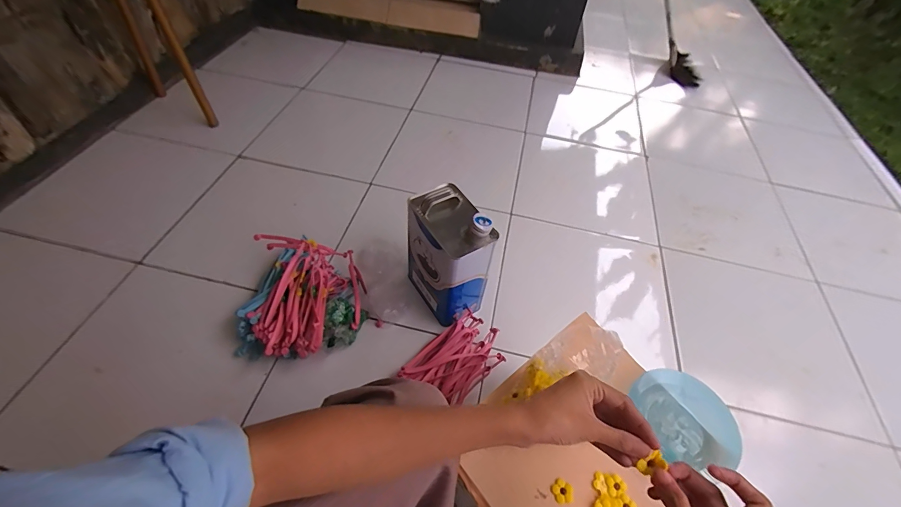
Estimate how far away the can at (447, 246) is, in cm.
77.2
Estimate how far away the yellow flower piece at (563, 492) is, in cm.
42.6
